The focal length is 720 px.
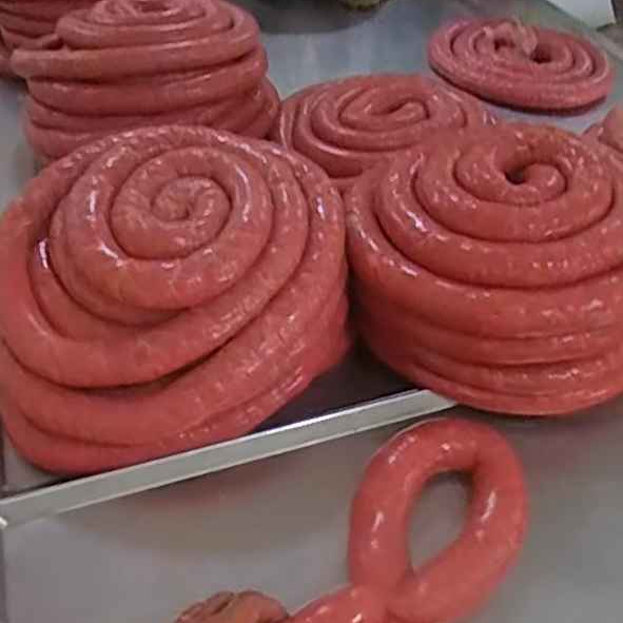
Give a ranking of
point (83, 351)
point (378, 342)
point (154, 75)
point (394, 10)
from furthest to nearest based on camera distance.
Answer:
point (394, 10) → point (154, 75) → point (378, 342) → point (83, 351)

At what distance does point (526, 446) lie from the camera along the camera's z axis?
2.080 ft

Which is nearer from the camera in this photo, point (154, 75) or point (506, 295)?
point (506, 295)

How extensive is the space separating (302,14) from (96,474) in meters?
1.037

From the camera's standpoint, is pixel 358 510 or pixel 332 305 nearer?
pixel 358 510

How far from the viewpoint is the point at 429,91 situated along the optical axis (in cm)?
98.7

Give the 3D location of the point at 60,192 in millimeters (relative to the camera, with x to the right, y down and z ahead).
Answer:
(-230, -109, 661)

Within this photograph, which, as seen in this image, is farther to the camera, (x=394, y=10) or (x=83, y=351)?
(x=394, y=10)

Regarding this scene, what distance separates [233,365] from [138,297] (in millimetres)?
95

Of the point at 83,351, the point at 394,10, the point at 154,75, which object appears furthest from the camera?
the point at 394,10

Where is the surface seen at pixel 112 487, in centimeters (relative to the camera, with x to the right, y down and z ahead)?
(-15.9, 14.0, 57.9)

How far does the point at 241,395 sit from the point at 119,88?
47.4 centimetres

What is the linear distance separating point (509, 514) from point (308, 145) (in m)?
0.529

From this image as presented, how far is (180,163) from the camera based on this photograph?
0.650 m

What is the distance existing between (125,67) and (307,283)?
16.75 inches

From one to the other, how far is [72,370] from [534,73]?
882 mm

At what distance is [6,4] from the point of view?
3.514 ft

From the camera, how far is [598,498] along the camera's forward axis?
0.608 m

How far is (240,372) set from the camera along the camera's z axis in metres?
0.569

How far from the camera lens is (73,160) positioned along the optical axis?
2.224 ft

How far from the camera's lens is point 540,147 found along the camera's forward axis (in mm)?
683

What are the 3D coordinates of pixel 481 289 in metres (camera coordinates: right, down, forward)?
(0.136, -0.018, 0.581)

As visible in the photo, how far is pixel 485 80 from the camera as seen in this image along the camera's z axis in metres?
1.105
